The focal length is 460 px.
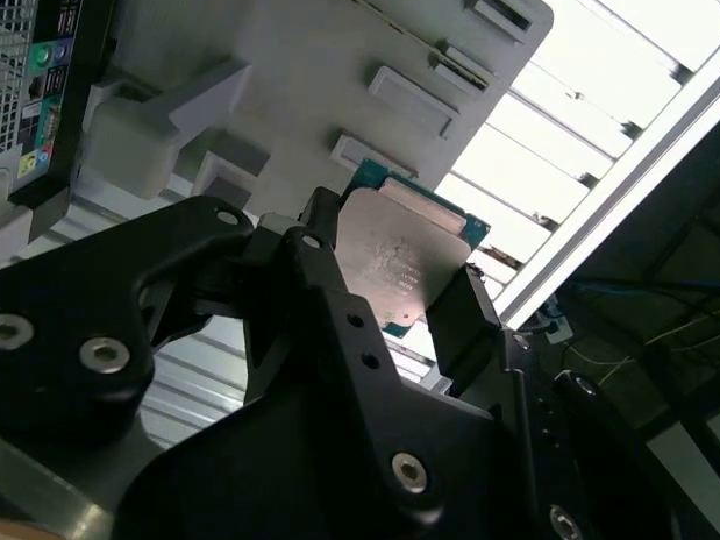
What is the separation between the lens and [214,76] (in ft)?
0.780

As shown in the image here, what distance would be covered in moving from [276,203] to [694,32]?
0.279m

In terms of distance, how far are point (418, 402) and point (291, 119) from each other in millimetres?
249

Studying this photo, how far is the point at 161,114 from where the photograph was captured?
0.576 feet

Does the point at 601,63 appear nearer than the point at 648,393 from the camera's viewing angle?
Yes

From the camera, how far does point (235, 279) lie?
0.103 metres

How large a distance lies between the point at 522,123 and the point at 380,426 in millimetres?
281

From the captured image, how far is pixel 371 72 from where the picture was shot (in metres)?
0.279

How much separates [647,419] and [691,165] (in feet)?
3.113

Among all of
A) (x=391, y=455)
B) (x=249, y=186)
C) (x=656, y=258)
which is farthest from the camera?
(x=656, y=258)

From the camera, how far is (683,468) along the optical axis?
1.501 metres

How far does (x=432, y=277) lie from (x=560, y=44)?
0.211 metres

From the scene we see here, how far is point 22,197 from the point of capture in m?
0.283

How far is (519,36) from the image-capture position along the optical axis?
244 mm

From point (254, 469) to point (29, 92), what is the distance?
0.280 metres

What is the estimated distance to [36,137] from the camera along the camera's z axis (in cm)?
27.5

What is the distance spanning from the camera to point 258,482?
6.0 cm

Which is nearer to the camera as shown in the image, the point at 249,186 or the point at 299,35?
the point at 299,35

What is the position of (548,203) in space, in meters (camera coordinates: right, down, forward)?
(0.135, -0.048, 0.327)

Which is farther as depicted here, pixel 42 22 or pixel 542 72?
pixel 542 72

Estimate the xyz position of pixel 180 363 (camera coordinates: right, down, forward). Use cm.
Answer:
(-16.5, 8.6, 42.4)

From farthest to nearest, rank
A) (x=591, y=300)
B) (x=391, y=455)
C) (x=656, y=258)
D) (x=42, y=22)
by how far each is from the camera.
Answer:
(x=591, y=300) → (x=656, y=258) → (x=42, y=22) → (x=391, y=455)

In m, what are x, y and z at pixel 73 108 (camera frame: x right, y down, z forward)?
(-0.179, -0.101, 0.286)
